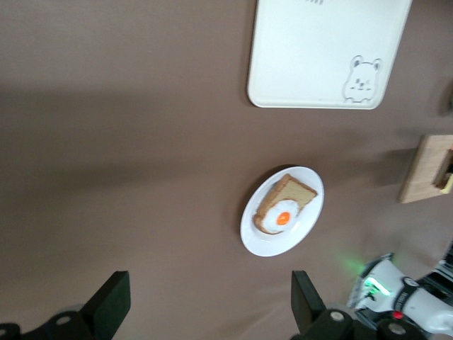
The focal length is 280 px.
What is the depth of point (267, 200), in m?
0.572
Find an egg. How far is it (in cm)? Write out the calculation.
Position in the image: (279, 219)
Edges: (267, 230), (296, 202)
Apparent size = √((296 − 267)² + (230 − 202)²) = 40 px
Actual size ≈ 8.8 cm
Depth = focal length × actual size ÷ apparent size = 280 × 8.8 ÷ 40 = 61.6 cm
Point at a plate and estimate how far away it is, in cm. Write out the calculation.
Position in the image: (260, 244)
Edges: (246, 247), (318, 175)
Apparent size = √((318 − 246)² + (247 − 175)²) = 102 px
Actual size ≈ 22.5 cm
Depth = focal length × actual size ÷ apparent size = 280 × 22.5 ÷ 102 = 61.8 cm
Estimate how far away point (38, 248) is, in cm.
40.4
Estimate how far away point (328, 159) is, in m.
0.655
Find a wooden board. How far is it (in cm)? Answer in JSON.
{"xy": [434, 146], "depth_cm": 87.6}
